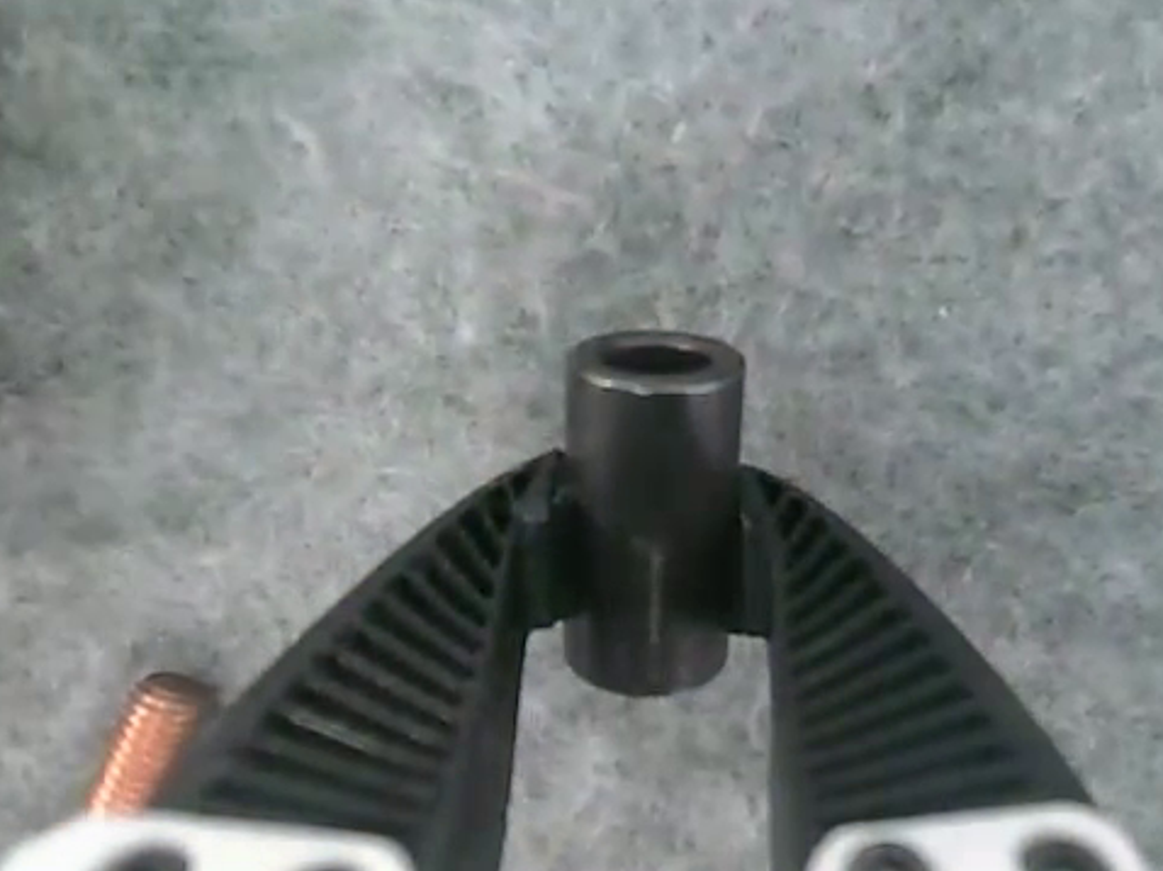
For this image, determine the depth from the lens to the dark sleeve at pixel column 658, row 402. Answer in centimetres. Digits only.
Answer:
11.3
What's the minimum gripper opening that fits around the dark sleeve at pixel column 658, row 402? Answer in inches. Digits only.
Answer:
0.7
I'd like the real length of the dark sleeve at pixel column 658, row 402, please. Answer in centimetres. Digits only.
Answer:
4.0
